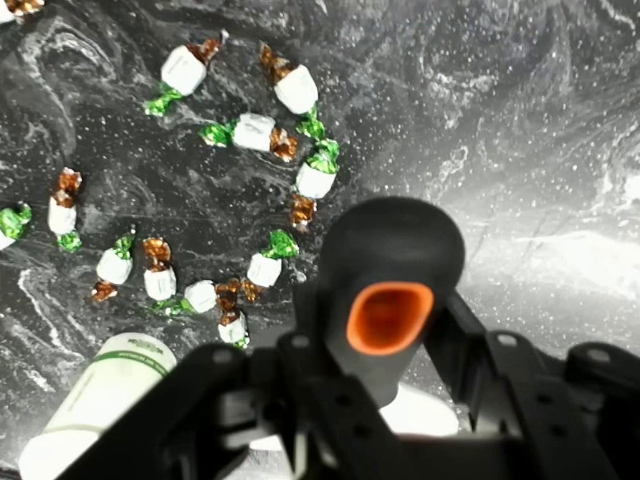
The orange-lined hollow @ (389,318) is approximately 0.022m in width.
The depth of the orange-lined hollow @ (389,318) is 0.149m.
